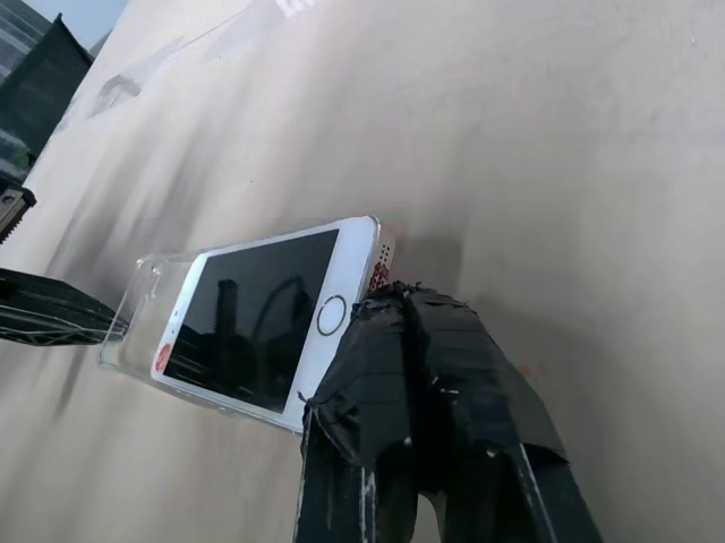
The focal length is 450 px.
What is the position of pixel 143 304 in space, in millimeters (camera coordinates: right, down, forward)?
(-101, 16, 210)

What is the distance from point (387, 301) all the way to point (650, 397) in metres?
0.051

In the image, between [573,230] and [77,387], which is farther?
[77,387]

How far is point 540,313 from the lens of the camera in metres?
0.096

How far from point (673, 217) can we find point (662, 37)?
47 millimetres

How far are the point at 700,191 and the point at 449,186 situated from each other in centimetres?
5.8

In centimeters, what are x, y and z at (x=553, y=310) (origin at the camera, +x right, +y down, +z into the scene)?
(4.2, 0.8, 9.5)

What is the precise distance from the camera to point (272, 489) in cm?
12.1

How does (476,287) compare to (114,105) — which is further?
(114,105)

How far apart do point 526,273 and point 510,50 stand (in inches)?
2.83

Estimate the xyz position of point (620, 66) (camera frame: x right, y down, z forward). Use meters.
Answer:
(0.063, -0.049, 0.106)

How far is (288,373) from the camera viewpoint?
0.114m

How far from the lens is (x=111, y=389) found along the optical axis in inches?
7.69

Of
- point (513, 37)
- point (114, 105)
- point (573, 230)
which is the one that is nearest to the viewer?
point (573, 230)

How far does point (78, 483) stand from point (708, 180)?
23.1 centimetres

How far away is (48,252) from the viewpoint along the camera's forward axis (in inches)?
13.33

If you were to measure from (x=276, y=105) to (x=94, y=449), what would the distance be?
0.170 metres

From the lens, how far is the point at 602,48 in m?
0.111

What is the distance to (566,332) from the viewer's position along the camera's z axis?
0.299 feet

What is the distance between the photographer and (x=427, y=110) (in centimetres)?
14.3

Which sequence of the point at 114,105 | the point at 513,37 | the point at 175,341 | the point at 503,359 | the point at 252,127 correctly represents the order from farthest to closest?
1. the point at 114,105
2. the point at 252,127
3. the point at 175,341
4. the point at 513,37
5. the point at 503,359

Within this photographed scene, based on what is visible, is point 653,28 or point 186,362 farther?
point 186,362

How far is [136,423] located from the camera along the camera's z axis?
0.174 metres
